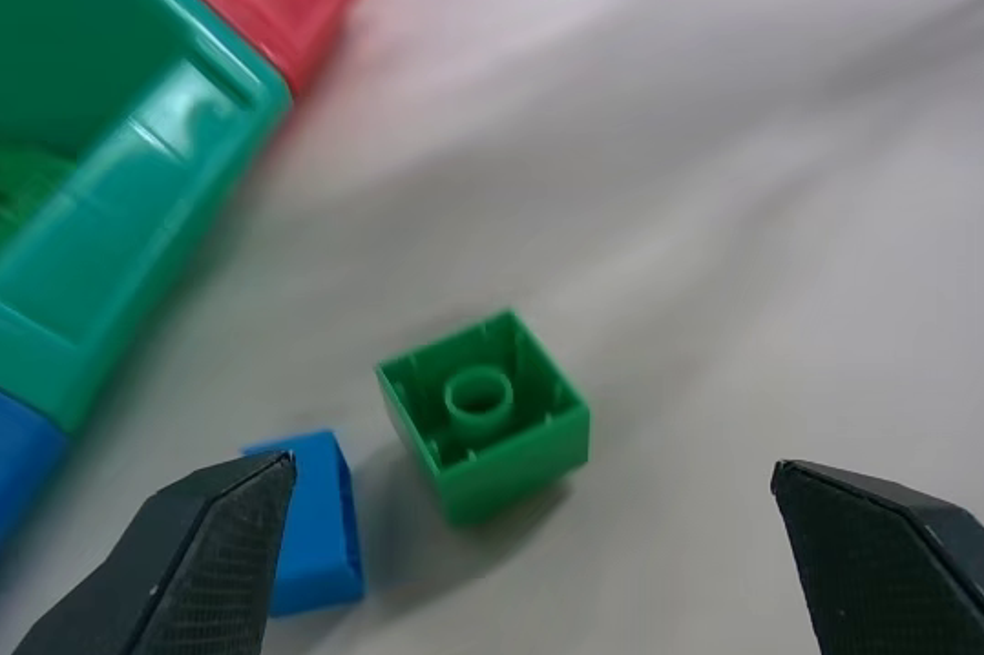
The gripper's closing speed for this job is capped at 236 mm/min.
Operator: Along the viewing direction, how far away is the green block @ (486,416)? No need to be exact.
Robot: around 6 inches
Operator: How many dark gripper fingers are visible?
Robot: Two dark gripper fingers are visible.
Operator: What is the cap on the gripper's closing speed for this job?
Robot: The closing speed is capped at 236 mm/min.
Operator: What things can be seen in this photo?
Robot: Toy blocks, colored plastic bins, gripper fingers
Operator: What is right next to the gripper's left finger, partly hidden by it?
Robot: A blue block
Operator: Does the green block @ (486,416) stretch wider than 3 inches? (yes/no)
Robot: no
